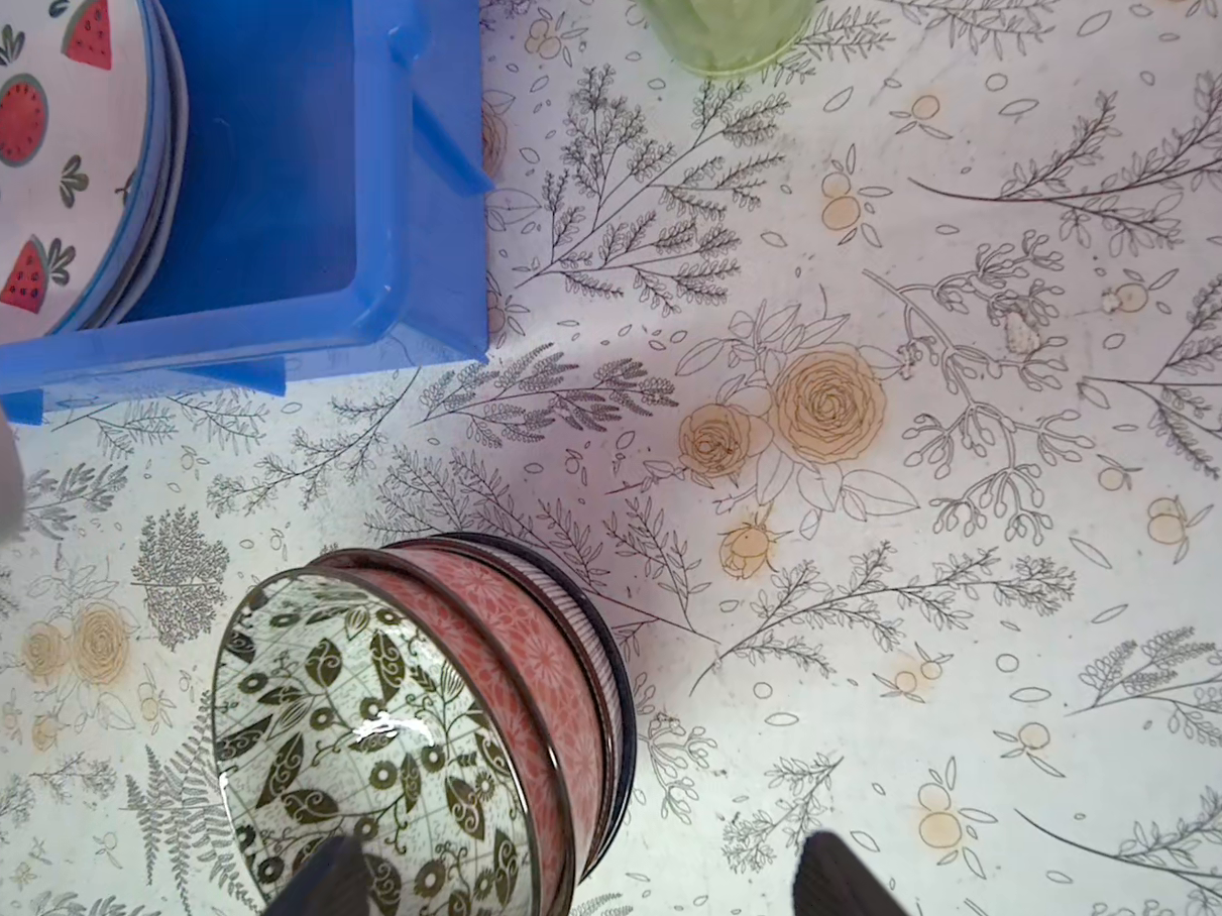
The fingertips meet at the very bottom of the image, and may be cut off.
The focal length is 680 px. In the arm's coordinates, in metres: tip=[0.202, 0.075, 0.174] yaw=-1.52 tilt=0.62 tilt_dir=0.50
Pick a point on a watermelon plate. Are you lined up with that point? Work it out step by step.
Watermelon plate: pixel (5, 121)
Where the gripper would land if lowered straight down: (710, 674)
Error right in the image ≈ -0.322 m
Error up in the image ≈ 0.237 m
Image right, in the arm's axes = (cos(yaw), sin(yaw)) = (cos(-1.52), sin(-1.52)) = (0.051, -0.999)
Image up, in the arm's axes = (-sin(yaw), cos(yaw)) = (0.999, 0.051)
Move = error right × image right + error up × image up = -0.322 × (0.051, -0.999) + 0.237 × (0.999, 0.051) = (0.220, 0.334) m
Goal = tip + move = (0.202, 0.075) + (0.220, 0.334) = (0.422, 0.409) m
Distance to move = √(0.220² + 0.334²) = 0.400 m
Lined up (within 0.02 m)? 0.400 ≥ 0.02, so no
